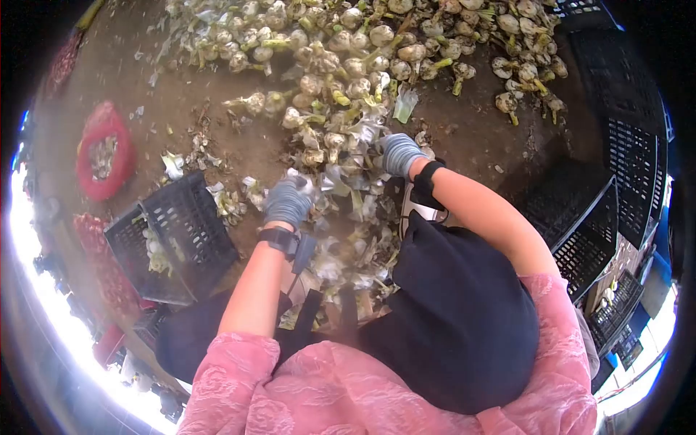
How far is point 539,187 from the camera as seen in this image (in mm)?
424

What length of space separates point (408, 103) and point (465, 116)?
13.5cm

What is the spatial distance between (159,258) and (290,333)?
0.535m

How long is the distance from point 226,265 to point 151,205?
30.0 centimetres

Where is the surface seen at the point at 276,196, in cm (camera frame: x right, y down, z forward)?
(-12.1, -5.7, 37.1)

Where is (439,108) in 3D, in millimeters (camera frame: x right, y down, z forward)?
(199, -261, 399)

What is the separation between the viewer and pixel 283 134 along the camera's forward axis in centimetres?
45.4

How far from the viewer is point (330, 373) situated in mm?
223

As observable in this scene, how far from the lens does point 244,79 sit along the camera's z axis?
38.4cm

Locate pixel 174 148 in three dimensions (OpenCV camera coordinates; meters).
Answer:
(-0.486, -0.228, 0.459)

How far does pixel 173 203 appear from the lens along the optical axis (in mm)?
399

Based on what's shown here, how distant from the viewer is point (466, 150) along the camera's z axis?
17.08 inches

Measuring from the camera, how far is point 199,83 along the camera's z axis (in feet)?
1.268

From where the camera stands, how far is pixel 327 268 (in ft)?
1.731

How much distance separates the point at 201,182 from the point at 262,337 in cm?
45.4

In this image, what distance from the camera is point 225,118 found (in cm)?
43.2
